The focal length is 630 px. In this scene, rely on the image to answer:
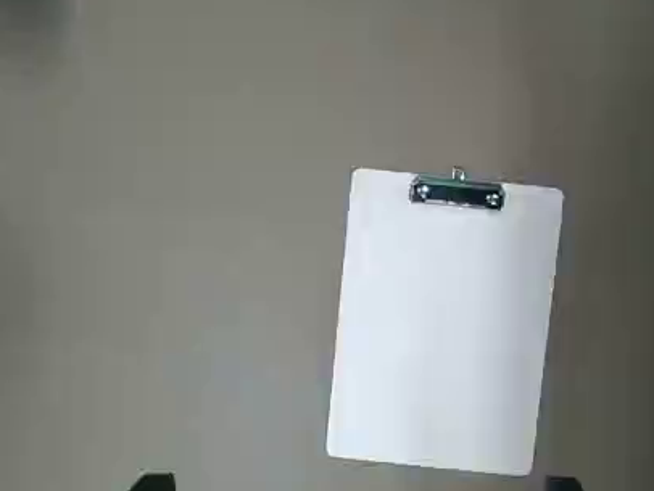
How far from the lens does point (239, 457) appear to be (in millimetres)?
679

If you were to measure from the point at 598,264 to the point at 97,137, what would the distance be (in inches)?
21.59

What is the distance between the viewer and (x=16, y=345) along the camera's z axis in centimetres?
71.0

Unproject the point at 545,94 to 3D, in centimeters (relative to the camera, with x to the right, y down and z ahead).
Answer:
(22.8, -15.9, 64.3)

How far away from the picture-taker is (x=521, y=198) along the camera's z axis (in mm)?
645

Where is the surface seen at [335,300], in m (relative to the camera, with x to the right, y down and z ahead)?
(0.010, 0.059, 0.668)

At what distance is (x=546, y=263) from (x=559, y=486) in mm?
551

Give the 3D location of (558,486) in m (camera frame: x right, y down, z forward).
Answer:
(0.048, 0.050, 0.122)

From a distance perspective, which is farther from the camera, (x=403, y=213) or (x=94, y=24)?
(x=94, y=24)

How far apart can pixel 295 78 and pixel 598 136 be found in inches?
12.74

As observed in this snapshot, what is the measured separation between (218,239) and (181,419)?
20.0cm

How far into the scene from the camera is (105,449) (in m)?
0.697

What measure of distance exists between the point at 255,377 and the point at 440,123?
1.099ft

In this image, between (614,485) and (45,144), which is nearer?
(614,485)

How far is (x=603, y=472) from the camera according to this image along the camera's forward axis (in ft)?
2.065

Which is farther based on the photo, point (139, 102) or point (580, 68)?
point (139, 102)

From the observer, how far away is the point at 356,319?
665mm

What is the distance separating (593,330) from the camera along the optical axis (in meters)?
0.633

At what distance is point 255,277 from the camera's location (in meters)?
0.679

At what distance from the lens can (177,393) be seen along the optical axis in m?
0.688

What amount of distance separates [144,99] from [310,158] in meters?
0.187
